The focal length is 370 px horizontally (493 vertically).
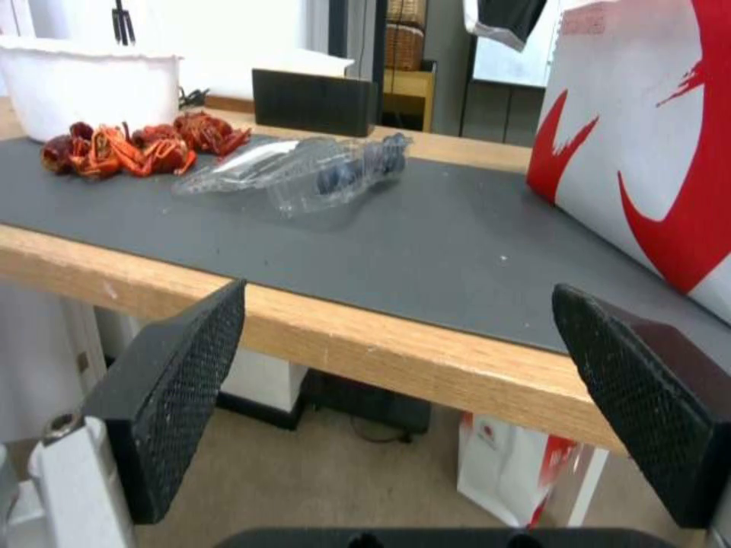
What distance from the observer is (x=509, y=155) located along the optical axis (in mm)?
689

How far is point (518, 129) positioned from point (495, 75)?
0.454 m

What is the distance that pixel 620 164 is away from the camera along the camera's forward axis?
12.90 inches

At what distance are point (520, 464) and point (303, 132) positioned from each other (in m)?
0.801

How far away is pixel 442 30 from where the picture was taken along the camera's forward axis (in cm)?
257.3

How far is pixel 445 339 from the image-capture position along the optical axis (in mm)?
223

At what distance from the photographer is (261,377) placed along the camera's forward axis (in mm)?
1180

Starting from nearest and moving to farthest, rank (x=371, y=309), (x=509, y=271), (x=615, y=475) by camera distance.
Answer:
(x=371, y=309), (x=509, y=271), (x=615, y=475)

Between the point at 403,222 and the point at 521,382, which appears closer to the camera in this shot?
the point at 521,382

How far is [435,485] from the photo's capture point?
1098 mm

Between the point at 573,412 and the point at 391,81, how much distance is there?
2.343m

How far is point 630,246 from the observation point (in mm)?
329

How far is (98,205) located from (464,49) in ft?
8.803

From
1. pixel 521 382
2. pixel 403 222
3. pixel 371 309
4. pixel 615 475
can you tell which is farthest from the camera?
pixel 615 475

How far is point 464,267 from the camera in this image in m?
0.299

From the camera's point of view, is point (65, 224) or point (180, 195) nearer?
point (65, 224)

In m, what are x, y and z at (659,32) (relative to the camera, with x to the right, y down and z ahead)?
(0.228, -0.143, 0.283)

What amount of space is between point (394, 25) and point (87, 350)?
196.9cm

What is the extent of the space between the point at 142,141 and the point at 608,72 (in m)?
0.510

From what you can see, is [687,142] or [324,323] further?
[687,142]

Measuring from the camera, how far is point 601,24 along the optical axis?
342 mm

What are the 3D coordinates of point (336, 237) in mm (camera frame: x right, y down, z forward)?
(-25, -26, 322)

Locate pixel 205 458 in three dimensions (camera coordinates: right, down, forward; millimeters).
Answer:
(-479, 406, 1111)
